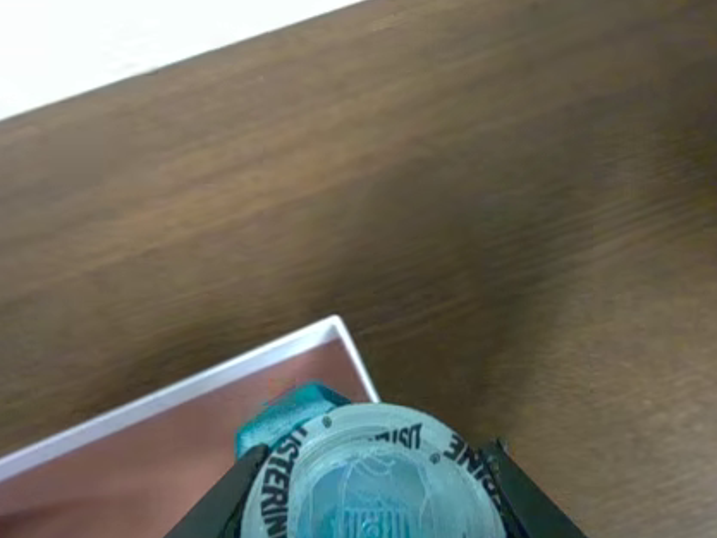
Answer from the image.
[request] I wonder if the spot at (671, 105) is further away from the camera than the teal Listerine bottle seen at (370, 499).
[reply] Yes.
[request] Ranking the spot at (547, 172) and the spot at (396, 399) by distance from the camera, which comes out farther?
[reply] The spot at (547, 172).
[request] Work out how far the teal Listerine bottle seen at (370, 499) is from the spot at (540, 122). Roughly is fine. Write numbers in words.
[reply] Thirty centimetres.
[request] If I'm looking through this camera, how far away is the spot at (141, 73)? Roughly is fine. Write numbers in words.
[reply] Forty centimetres.
